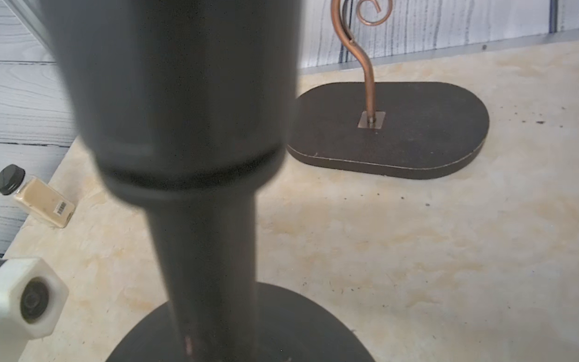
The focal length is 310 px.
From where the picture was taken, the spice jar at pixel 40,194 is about 40.1 cm away.
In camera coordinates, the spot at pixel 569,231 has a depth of 30.7 cm.
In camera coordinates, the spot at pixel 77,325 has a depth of 34.1 cm.
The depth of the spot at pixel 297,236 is 35.1 cm.
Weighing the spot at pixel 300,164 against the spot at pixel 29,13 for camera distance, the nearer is the spot at pixel 300,164.
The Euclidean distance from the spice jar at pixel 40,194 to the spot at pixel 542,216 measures 58.6 cm.
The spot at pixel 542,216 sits 31.8 cm from the camera.
